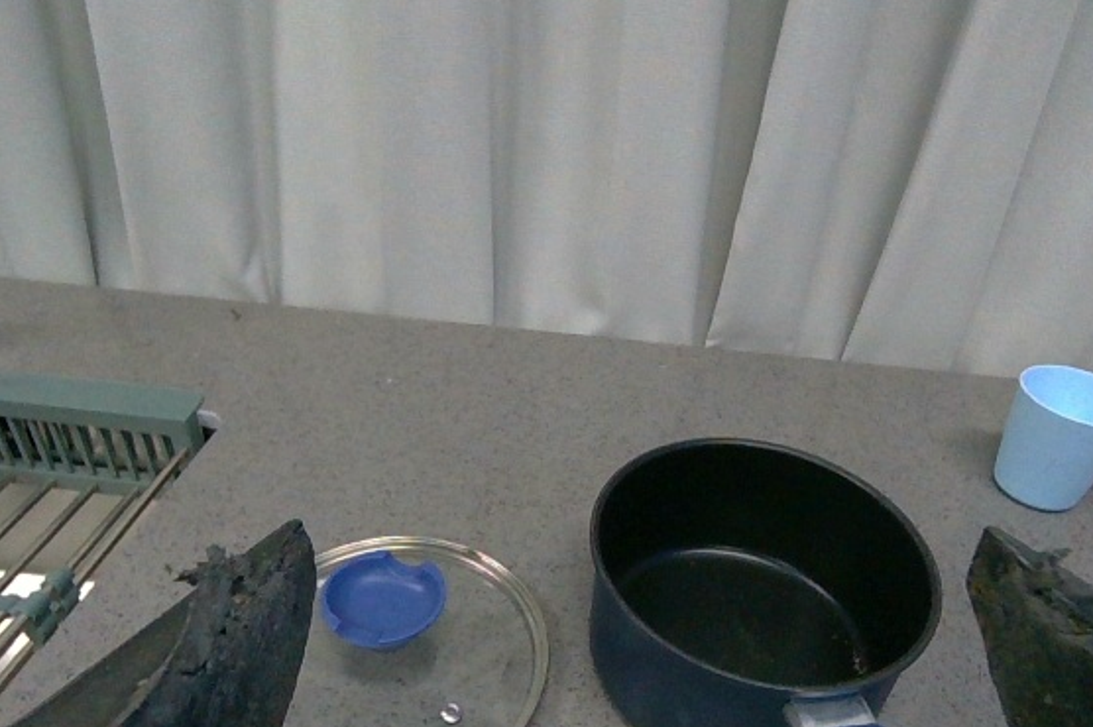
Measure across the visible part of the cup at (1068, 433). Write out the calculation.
True size ≈ 10.5 cm
Endpoints: (1043, 510), (1089, 372)
Apparent size = √((1089 - 1043)² + (510 - 372)²) = 145 px
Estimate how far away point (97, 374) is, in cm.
63.7
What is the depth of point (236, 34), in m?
0.625
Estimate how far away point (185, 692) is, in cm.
7.0
